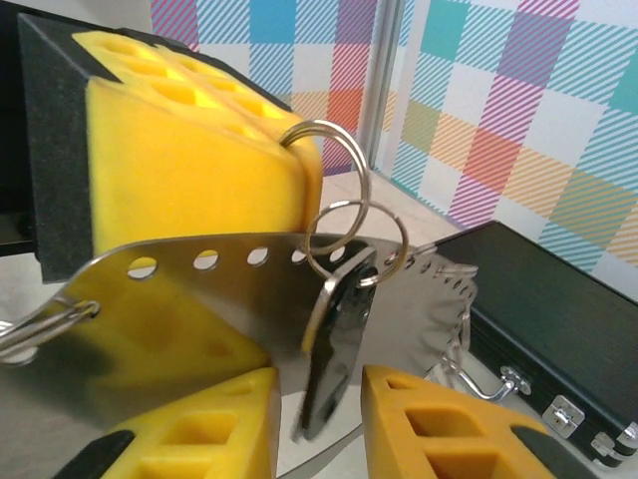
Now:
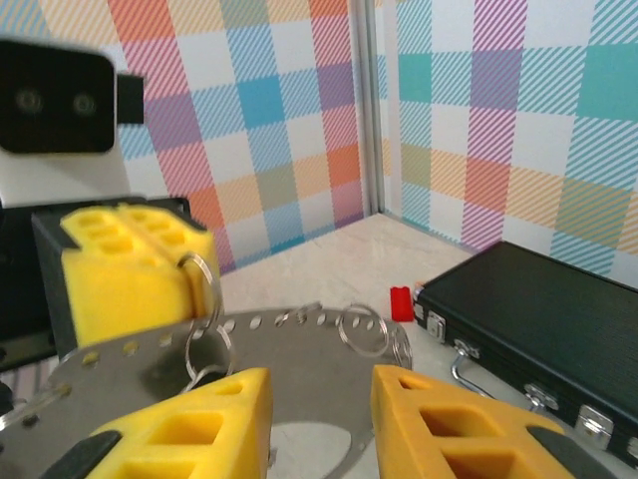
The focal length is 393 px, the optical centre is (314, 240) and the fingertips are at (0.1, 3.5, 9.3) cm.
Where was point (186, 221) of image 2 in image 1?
[256, 90]
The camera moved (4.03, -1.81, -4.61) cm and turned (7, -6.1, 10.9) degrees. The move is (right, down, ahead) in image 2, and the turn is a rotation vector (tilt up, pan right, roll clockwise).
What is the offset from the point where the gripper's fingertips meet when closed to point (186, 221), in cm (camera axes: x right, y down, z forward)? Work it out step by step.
Same point in image 1: (256, 90)
Lens distortion: small
With the camera's turn undone = (256, 90) rotated by (-7, 6.1, -10.9) degrees = (278, 153)
Disparity in x = 278 - 186 = 92 px
Pixels from centre = 278 - 314 = -36 px
Depth = (focal length × move right - pixels from centre × move ahead) / disparity = (393 × 4.03 - (-36) × (-4.61)) / 92 = (1583.79 - 165.96) / 92 = 1417.83 / 92 = 15.4 cm
Right of the camera = (x - centre x) × depth / focal length = (186 - 314) × 15.4 / 393 = -5.0 cm
Down from the camera = (y - centre y) × depth / focal length = (221 - 240) × 15.4 / 393 = -0.7 cm
Offset = (right, down, depth) - fingertips = (-5.0, -0.7, 15.4) - (0.1, 3.5, 9.3) = (-5.1, -4.2, 6.1) cm
Between the fingers? no
